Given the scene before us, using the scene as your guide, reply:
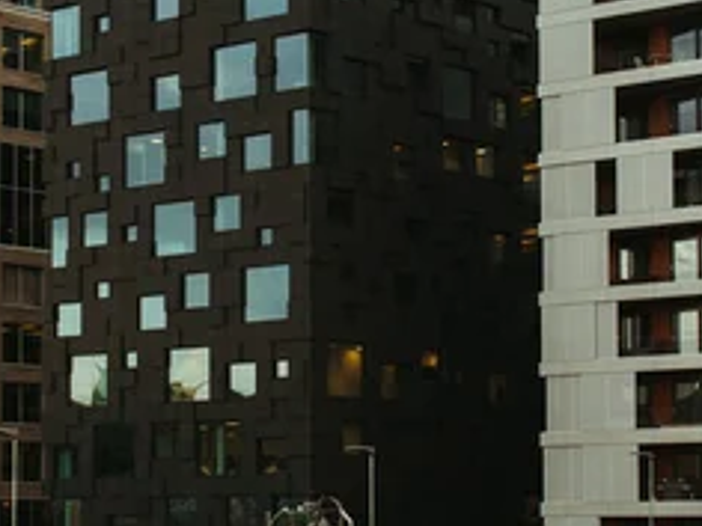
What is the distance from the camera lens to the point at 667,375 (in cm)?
8051

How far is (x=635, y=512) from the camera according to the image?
7936 cm

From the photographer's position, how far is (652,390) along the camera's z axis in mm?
80831

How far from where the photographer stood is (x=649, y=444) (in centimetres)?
7981

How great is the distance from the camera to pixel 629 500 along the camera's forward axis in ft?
261

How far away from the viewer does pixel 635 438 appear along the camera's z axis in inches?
3148

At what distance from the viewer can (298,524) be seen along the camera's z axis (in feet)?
258

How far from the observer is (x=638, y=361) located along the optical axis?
80.4 m

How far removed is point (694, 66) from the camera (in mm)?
79476
